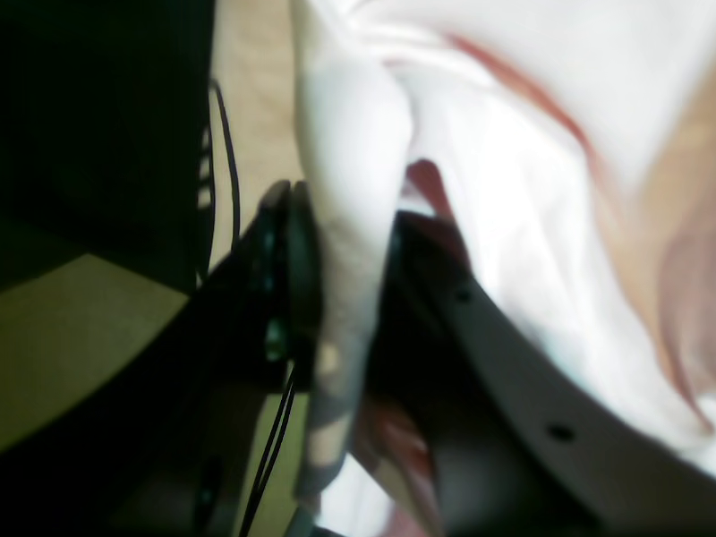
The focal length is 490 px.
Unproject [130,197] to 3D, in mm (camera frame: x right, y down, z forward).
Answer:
(-100, -31, 211)

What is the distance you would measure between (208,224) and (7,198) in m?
0.111

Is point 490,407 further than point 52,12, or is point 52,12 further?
point 52,12

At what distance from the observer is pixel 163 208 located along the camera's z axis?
0.686ft

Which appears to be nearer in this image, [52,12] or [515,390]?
[515,390]

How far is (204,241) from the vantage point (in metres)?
0.211

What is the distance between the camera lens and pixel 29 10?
18.6 cm

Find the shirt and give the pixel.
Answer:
(572, 115)

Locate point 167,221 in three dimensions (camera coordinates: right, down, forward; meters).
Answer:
(-0.083, -0.021, 0.211)

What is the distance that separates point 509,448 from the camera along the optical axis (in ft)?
0.189

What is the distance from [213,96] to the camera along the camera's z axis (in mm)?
181

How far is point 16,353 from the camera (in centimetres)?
102.0

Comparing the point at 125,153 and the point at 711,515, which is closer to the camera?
the point at 711,515

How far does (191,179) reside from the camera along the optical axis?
0.199 meters

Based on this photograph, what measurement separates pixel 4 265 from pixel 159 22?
90.2 cm

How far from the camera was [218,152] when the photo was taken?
19.0 centimetres

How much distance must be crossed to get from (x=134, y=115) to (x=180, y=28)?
0.041 metres
